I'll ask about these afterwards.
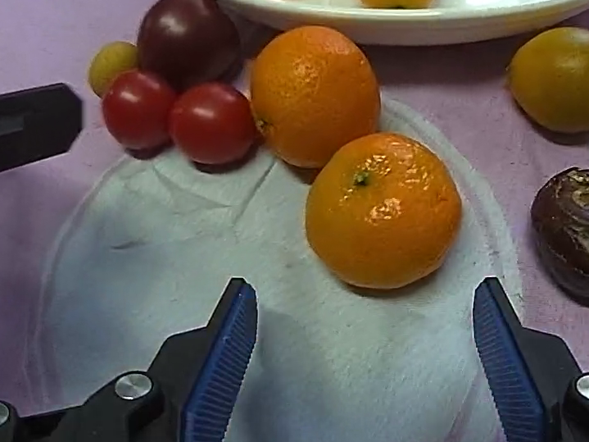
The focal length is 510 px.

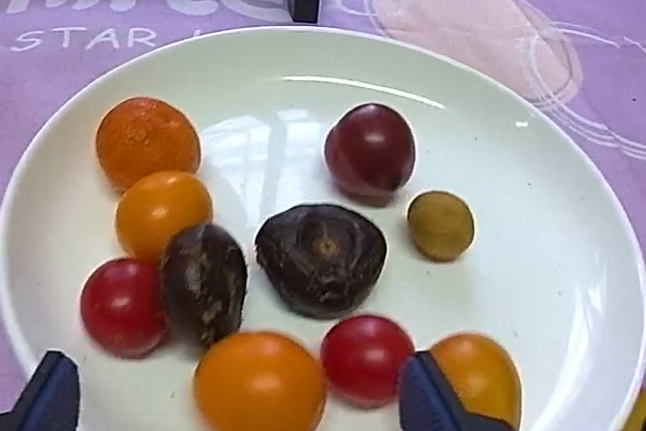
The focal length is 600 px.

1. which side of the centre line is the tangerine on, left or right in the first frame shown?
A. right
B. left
A.
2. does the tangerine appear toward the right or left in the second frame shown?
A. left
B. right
A.
